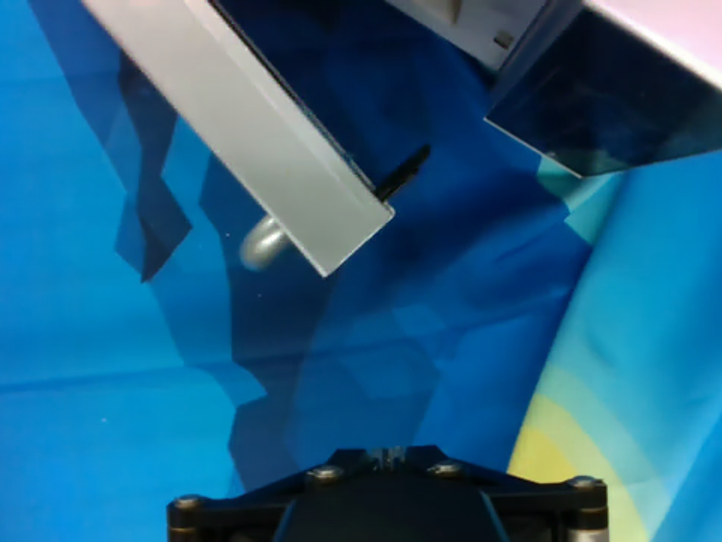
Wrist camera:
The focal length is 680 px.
<question>For this image, determine the depth of the spot at (21, 151). In centimeters, please. A rough figure will do.</question>
<answer>48 centimetres.</answer>
<question>How far off is the spot at (188, 146) from whoever took this picture in centimeters? A rough figure will do.</question>
<answer>48 centimetres.</answer>
<question>If you measured straight from the spot at (188, 146) to the spot at (21, 151) with a ruler, what would you get in centimeters? A rough figure will do.</question>
<answer>12 centimetres.</answer>
